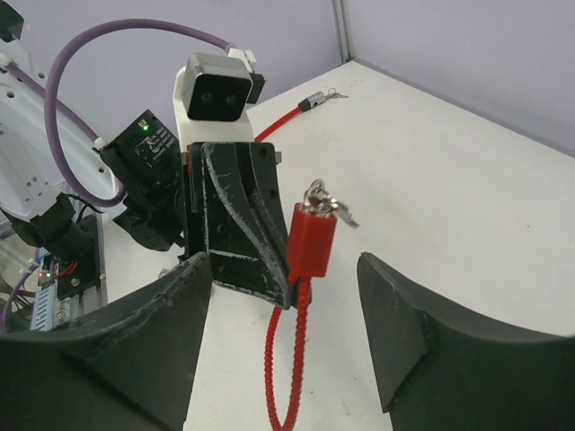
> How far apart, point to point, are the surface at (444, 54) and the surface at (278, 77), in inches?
16.7 inches
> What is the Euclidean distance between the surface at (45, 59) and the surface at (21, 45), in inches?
19.4 inches
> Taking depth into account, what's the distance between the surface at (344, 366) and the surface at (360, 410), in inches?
1.8 inches
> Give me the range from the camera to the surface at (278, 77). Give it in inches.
36.7 inches
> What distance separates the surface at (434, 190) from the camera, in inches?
20.7 inches
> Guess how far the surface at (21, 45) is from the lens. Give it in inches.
12.3 inches
